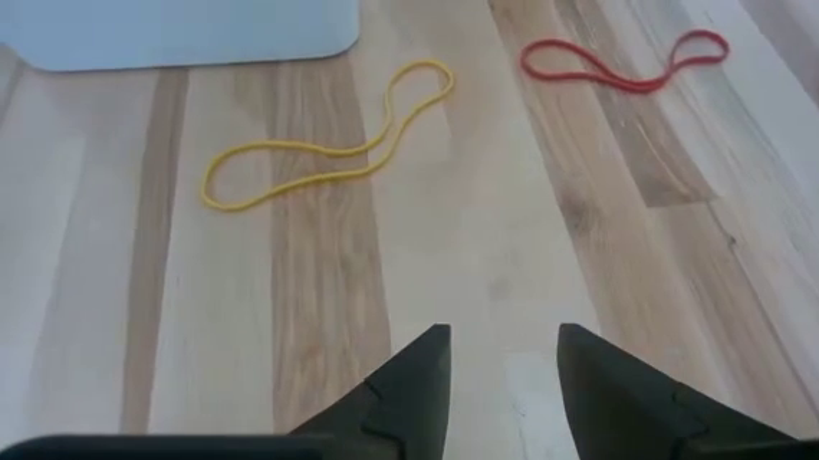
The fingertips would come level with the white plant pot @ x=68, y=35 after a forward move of 15.9 cm.
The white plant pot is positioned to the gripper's left.
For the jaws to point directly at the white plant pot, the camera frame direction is up.
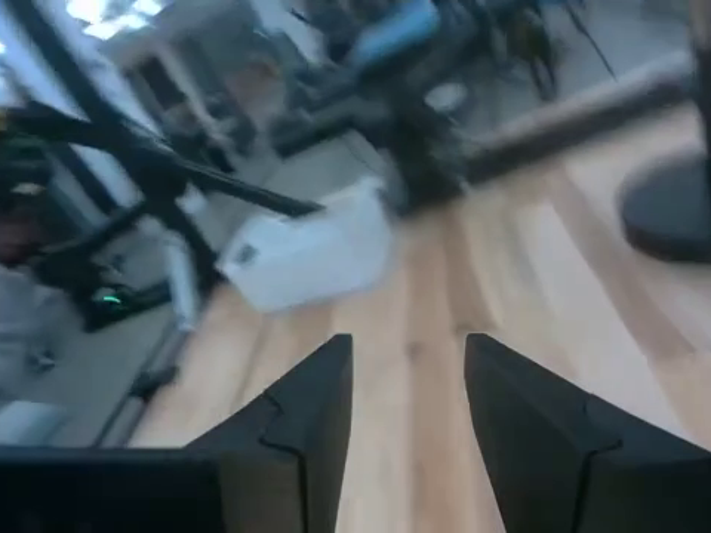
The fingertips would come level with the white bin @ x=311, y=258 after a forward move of 42.0 cm.
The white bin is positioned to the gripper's left.
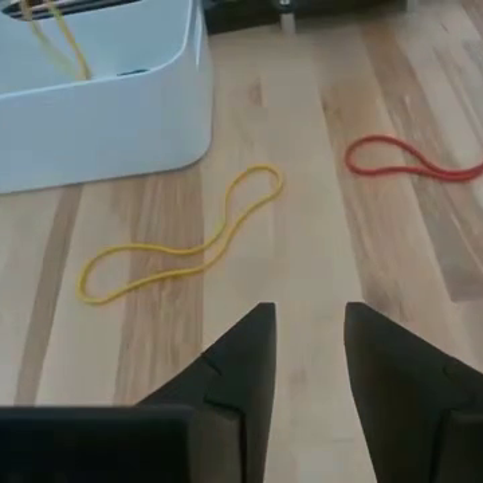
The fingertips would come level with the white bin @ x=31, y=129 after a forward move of 17.5 cm.
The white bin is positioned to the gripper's left.
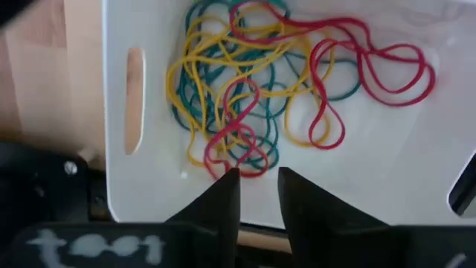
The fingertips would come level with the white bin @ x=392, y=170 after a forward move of 8.2 cm.
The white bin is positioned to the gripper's right.
